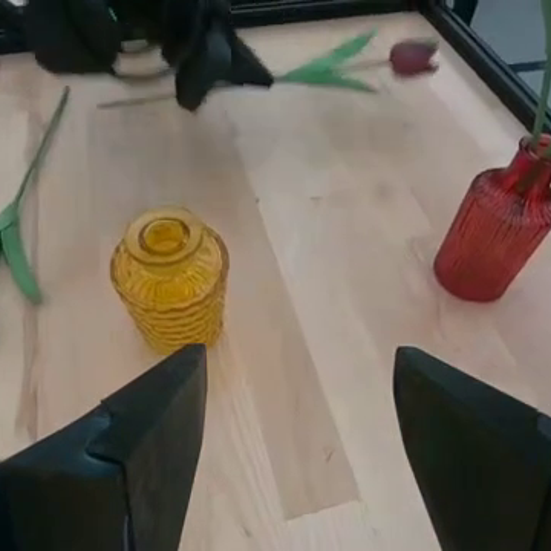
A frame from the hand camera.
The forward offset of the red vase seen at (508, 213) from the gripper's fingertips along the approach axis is 21.6 centimetres.
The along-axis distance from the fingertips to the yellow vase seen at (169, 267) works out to 16.8 centimetres.
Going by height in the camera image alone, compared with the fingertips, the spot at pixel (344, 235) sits higher.
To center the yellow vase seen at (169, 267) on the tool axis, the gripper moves 6.1 centimetres to the left and 3.7 centimetres down.
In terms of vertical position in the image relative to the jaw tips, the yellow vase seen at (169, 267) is further up.
